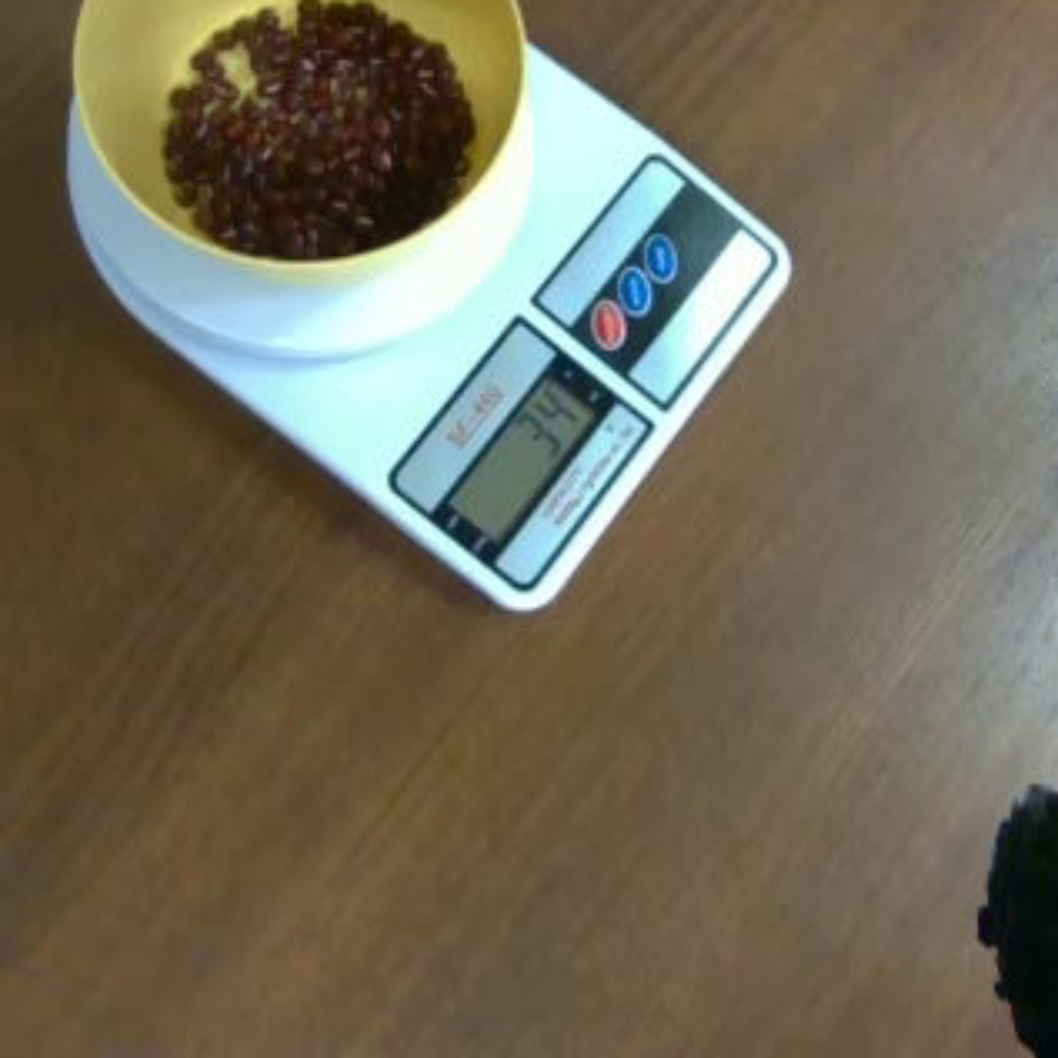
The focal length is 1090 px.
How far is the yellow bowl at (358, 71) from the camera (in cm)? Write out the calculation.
Physical size ≈ 12.0 cm
Opposite edges: (75, 71), (525, 71)
Apparent size = 525 - 75 = 450 px
Depth = focal length × physical size / apparent size = 1090 × 12.0 / 450 = 29.1 cm
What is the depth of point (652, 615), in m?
0.347
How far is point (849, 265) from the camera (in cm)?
38.0
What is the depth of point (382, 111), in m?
0.327
